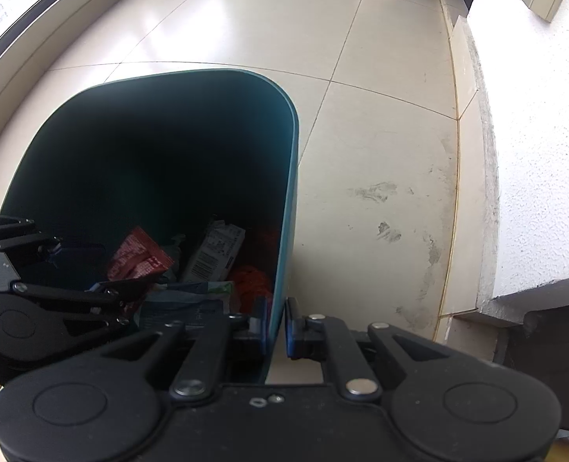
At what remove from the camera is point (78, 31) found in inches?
29.36

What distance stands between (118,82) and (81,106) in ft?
0.15

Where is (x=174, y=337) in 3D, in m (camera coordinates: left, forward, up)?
(0.032, 0.076, -0.030)

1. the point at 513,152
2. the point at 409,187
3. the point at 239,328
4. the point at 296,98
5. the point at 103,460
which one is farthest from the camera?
the point at 296,98

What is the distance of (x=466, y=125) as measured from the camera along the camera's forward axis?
1.436 ft

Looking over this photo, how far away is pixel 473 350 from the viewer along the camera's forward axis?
306mm

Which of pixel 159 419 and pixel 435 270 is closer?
pixel 159 419

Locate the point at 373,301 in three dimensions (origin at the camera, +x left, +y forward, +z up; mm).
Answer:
(-122, 382, -96)

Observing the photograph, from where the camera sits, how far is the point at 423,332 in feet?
1.19

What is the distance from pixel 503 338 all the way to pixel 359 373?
0.39m

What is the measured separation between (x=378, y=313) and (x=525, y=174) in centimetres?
27.0

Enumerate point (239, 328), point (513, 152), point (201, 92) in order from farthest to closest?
point (513, 152) > point (201, 92) > point (239, 328)

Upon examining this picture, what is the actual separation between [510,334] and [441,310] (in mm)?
114

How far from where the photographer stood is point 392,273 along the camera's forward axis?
39.4cm

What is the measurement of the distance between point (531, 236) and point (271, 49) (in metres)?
0.62

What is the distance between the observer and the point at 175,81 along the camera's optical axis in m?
0.16

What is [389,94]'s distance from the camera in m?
0.51

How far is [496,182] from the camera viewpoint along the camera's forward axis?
324mm

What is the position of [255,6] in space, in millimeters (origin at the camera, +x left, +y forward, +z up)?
(81, 670, 663)

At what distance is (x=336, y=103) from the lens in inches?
19.97

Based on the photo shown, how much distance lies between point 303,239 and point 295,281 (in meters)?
0.06

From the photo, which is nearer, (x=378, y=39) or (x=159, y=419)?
(x=159, y=419)

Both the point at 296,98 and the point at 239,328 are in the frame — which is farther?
the point at 296,98
